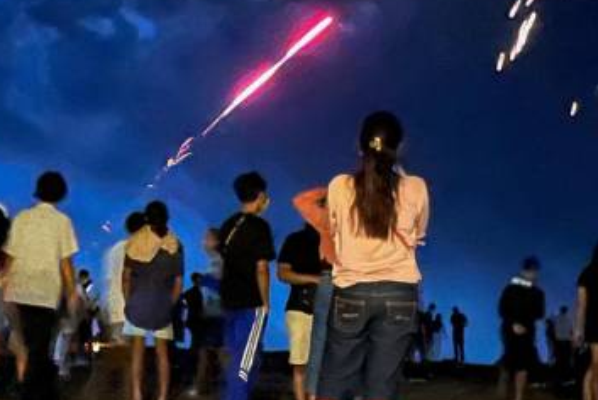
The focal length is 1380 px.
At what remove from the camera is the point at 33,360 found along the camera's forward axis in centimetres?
1236

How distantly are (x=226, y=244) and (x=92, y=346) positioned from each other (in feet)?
37.0

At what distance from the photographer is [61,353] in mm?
19884

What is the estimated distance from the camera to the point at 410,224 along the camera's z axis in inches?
316

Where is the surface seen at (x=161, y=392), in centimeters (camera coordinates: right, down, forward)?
(-139, 194, 1399)

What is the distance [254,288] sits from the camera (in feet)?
38.5

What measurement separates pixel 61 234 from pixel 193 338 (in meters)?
8.01

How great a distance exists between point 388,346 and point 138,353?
643cm

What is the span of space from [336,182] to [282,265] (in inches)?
144

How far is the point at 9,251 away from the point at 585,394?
6510 millimetres

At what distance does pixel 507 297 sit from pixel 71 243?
649 cm

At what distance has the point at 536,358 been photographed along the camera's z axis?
1770 centimetres

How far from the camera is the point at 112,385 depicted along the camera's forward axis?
679 inches

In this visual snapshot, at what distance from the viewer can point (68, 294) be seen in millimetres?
12828

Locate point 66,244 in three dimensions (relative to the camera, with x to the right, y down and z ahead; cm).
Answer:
(-213, 41, 1262)

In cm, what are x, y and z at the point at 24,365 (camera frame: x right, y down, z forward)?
(-250, 150, 1258)

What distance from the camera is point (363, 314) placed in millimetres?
8010

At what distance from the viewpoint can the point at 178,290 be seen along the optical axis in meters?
14.0
